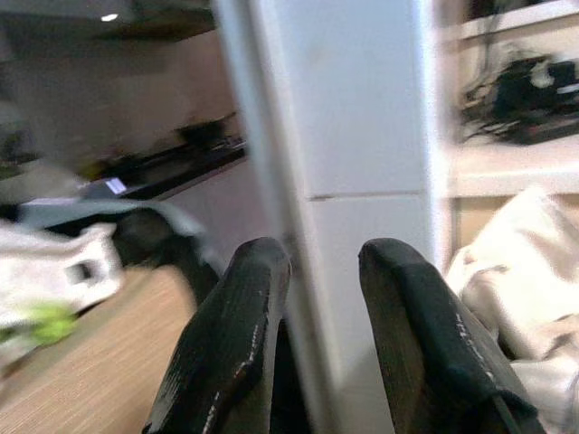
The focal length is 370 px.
### What's the distance to the white pillar located at (352, 136) from the camera position?
34.2 cm

### Compute the depth of the surface at (118, 286) in camera coordinates.
29.3 cm

### Let me know the depth of the surface at (341, 193).
37.1 cm

### Tell me the distance between the camera and the surface at (120, 335).
25.2 cm

### How far is the surface at (303, 251) from me, looking through this camera?
40.5 cm

